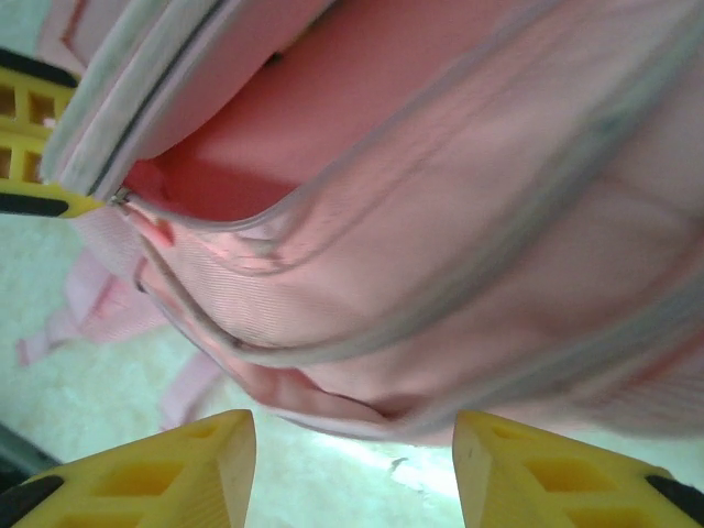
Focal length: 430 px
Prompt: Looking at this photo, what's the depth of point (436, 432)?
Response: The z-distance from the camera to point (436, 432) is 13.7 cm.

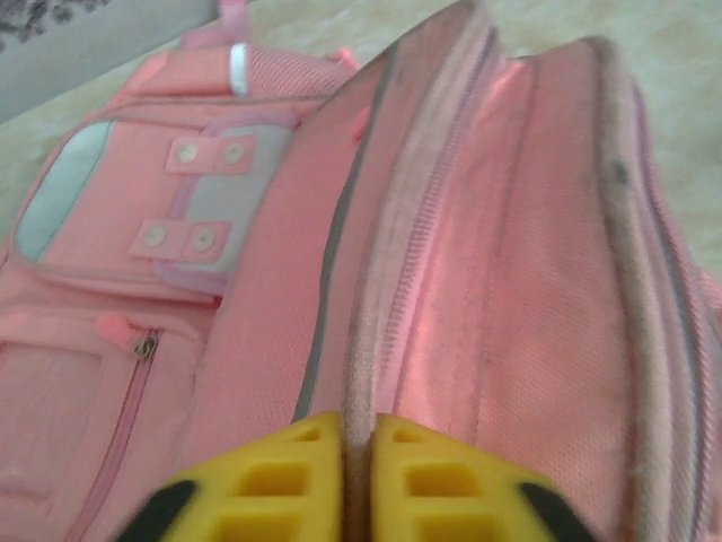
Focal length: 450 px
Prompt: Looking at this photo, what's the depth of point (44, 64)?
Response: The z-distance from the camera to point (44, 64) is 37.9 cm.

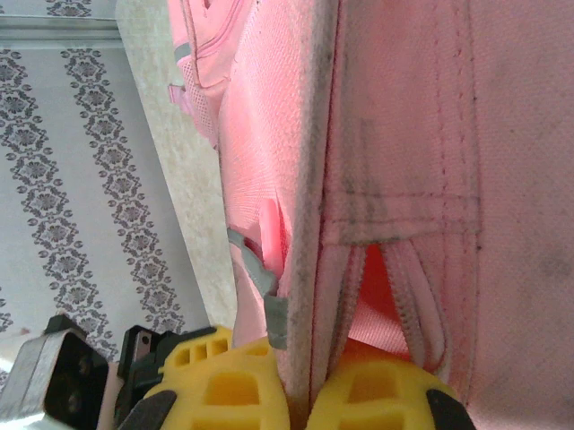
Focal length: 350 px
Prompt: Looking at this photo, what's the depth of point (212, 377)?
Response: The z-distance from the camera to point (212, 377) is 6.9 cm.

